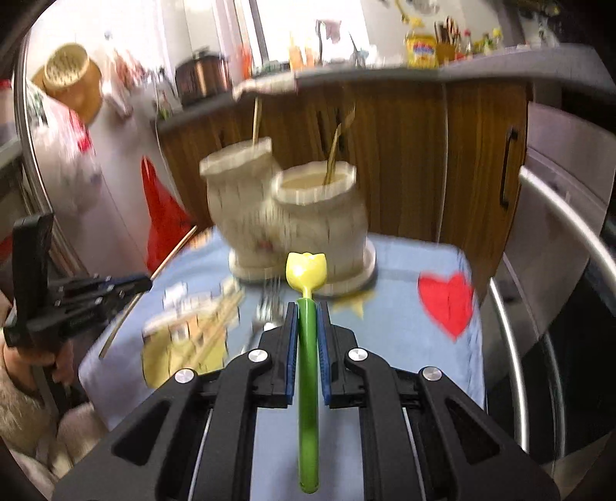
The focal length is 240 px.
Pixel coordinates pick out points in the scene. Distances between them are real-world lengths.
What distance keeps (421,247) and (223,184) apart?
247 mm

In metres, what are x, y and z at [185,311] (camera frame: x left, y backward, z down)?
(0.154, -0.270, 0.076)

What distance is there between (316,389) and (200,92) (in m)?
1.157

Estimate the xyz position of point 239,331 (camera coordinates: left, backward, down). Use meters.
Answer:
(0.069, -0.235, 0.083)

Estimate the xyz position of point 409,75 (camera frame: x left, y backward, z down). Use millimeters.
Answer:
(-320, -522, -545)

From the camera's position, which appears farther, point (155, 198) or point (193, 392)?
point (155, 198)

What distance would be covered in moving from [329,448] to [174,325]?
0.226 m

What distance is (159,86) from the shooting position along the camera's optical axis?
78.6 centimetres

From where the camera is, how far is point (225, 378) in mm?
66

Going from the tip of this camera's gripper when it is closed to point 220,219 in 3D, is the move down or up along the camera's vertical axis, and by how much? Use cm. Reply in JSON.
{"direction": "up", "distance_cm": 7.2}

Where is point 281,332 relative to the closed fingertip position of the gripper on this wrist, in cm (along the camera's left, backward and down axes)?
(1.1, 3.3, -0.3)

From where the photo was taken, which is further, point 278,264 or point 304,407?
point 278,264

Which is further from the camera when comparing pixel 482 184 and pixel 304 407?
pixel 482 184

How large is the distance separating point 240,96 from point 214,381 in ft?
2.871

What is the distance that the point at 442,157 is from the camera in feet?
2.228

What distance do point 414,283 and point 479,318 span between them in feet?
0.279

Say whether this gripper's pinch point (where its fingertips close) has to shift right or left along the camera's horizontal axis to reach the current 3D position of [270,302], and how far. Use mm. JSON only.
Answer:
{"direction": "left", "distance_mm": 40}

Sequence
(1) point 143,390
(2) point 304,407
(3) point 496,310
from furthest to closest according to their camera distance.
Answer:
(3) point 496,310
(1) point 143,390
(2) point 304,407

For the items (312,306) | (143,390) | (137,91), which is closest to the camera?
(312,306)

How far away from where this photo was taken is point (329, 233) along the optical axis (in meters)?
0.199

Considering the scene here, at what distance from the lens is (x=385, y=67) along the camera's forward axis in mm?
529

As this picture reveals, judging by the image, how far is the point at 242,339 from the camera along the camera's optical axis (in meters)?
0.227

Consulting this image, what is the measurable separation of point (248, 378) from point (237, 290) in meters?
0.231

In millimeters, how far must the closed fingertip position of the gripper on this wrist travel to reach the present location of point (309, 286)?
20

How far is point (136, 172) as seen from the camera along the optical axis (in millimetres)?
793

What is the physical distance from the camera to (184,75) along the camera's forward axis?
2.411ft

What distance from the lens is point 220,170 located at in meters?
0.202
